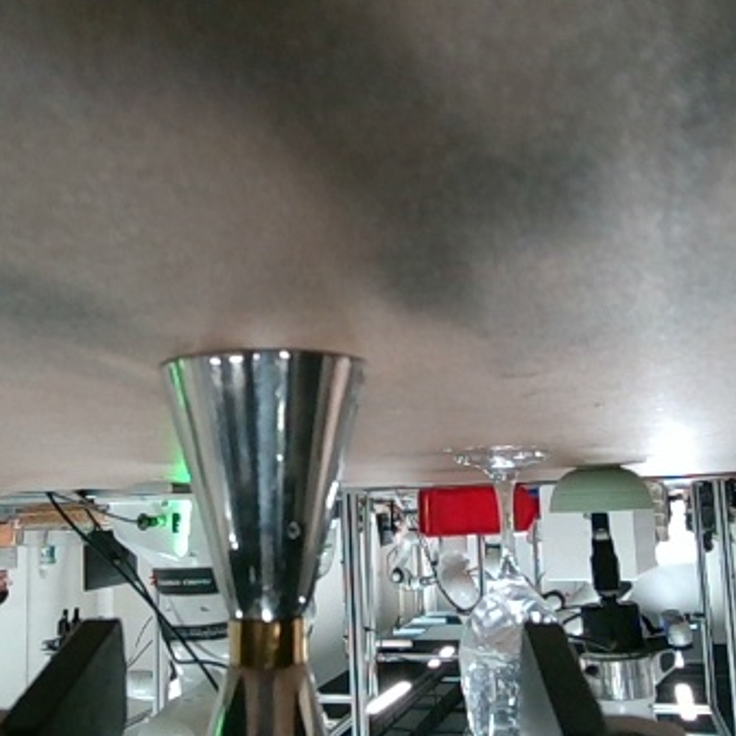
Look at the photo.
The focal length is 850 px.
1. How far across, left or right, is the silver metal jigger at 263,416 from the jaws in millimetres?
Left: 9 mm
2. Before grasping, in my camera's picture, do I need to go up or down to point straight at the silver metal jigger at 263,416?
Up
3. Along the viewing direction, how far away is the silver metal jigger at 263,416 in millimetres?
152 mm
